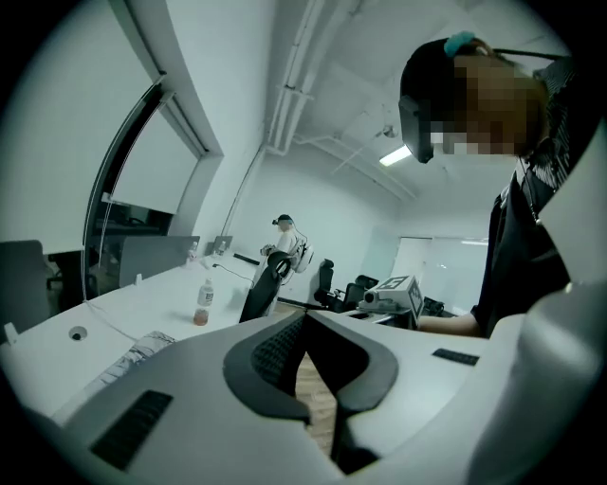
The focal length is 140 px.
The camera sees pixel x=427, y=183 at a depth of 2.62 m.
Of the pair pixel x=347, y=112 and pixel x=364, y=134, the one farther out is pixel x=364, y=134.
The segment joining pixel x=364, y=134 and pixel x=342, y=309 has a length of 3.07 m.
The range from the camera to pixel x=254, y=186 is 2.51 m.
Along the camera's viewing axis, pixel x=287, y=157 is 2.63 m out.
From the look of it, pixel x=392, y=213 is 3.43 m from the camera.
The camera is separated from pixel x=342, y=309 by 1.91 m.
